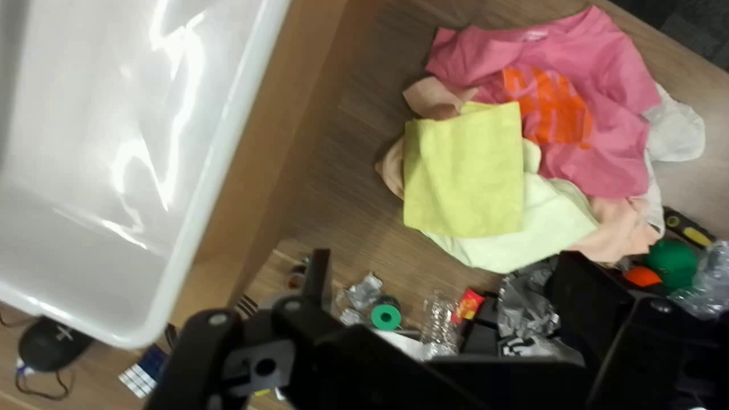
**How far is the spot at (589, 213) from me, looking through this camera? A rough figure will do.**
56 cm

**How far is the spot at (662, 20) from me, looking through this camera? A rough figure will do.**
117 cm

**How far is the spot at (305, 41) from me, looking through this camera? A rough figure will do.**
32 cm

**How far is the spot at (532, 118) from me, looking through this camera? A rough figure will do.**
55 cm

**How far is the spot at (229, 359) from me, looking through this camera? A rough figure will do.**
10 cm

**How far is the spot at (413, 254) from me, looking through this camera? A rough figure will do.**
68 cm

